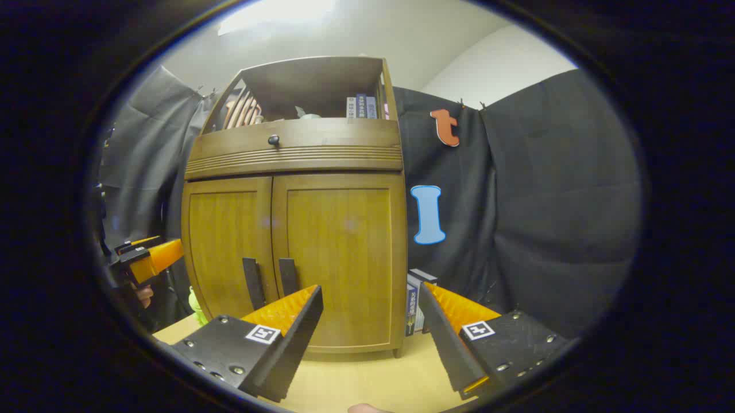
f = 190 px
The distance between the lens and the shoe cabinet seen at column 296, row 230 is 35.7 centimetres.
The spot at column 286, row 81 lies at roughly 55.8 centimetres from the camera.
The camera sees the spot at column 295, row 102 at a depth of 72.3 centimetres.
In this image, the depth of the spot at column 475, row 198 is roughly 86.5 centimetres.
